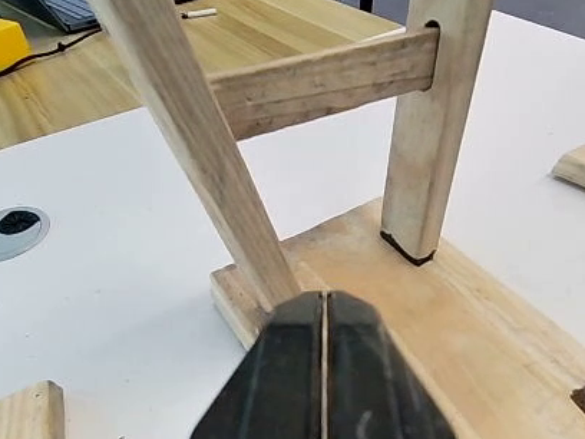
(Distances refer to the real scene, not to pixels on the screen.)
Judging from the image, how far is pixel column 148, row 98 from pixel column 397, row 191?
0.149 m
Pixel column 16, row 276 and pixel column 126, row 433: which of them is farther from the lens?
pixel column 16, row 276
Where along the depth axis is pixel column 148, row 98, counting from the camera?
0.146 m
How far is pixel column 16, row 276 to pixel column 529, row 309?
0.321 m
Tell me: pixel column 397, row 191 or pixel column 13, row 35, which is nearer the camera?
pixel column 397, row 191
